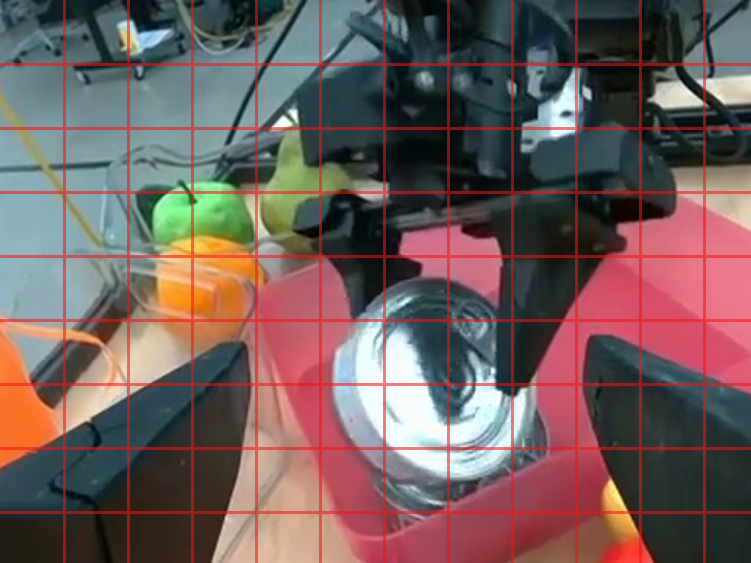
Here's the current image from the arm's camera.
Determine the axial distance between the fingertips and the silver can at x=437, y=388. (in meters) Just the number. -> 0.130
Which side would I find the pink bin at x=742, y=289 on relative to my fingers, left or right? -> right
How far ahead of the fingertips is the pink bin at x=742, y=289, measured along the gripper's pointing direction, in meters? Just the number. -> 0.215
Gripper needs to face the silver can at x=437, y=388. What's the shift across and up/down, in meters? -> right 0.023 and down 0.088
